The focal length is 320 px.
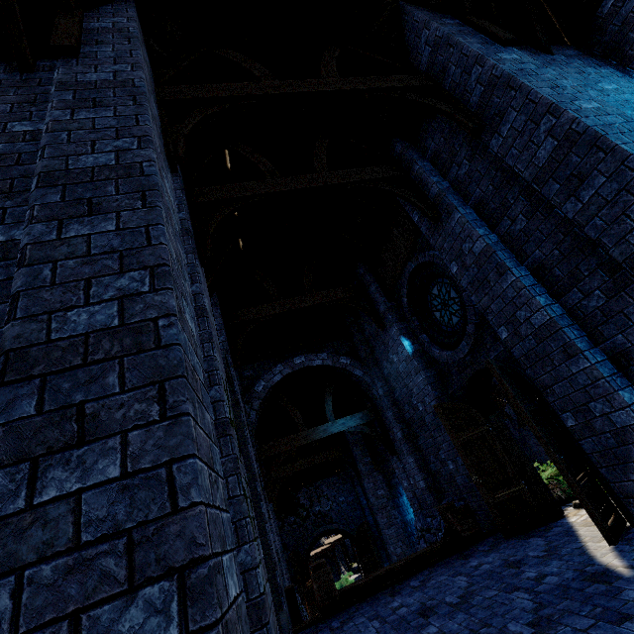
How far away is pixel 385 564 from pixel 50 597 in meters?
18.8

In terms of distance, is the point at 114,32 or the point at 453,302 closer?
the point at 114,32

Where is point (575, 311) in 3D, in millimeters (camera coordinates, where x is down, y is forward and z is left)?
(-75, 4344, -3536)

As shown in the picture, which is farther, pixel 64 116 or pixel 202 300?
pixel 202 300

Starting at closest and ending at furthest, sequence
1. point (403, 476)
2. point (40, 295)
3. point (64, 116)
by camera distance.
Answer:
point (40, 295) → point (64, 116) → point (403, 476)

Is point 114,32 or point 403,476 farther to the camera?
point 403,476

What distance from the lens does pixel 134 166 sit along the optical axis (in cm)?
239

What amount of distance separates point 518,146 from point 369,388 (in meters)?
8.59

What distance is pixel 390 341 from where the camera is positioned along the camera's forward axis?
917 centimetres

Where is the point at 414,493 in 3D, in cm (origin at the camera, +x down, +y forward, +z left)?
(565, 1012, -312)

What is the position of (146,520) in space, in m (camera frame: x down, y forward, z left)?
(0.77, 1.20, 0.65)

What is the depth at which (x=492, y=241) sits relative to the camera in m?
5.18

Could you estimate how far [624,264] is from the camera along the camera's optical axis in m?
3.47

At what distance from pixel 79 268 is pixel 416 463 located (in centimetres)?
1006

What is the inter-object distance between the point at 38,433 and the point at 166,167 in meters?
2.86

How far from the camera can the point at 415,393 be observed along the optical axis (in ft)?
27.9

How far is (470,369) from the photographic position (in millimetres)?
6809

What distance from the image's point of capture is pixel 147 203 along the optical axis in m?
2.17

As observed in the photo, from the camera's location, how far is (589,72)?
530cm

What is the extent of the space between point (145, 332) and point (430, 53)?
6447 millimetres

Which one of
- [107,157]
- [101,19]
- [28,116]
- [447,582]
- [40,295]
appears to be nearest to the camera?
[40,295]

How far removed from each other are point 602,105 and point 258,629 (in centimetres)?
645

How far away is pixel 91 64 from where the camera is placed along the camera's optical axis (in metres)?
3.27
